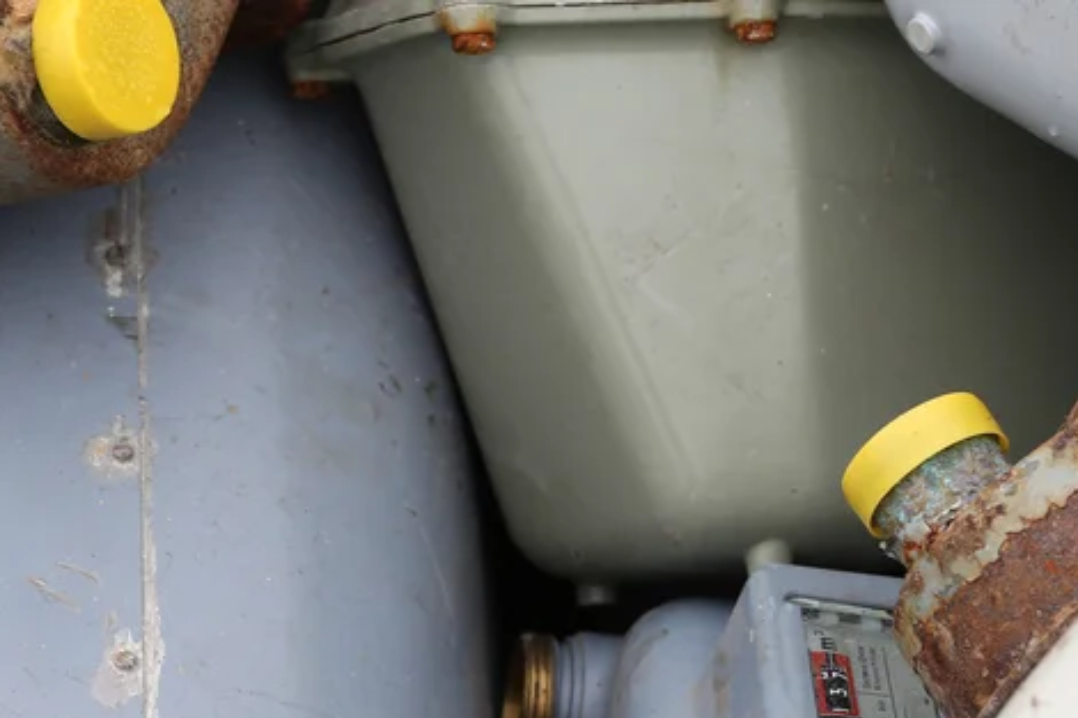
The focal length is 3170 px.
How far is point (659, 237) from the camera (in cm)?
104.7
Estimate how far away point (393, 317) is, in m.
1.090
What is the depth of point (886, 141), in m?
1.045
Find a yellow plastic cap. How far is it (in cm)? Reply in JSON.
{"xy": [914, 448], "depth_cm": 91.0}
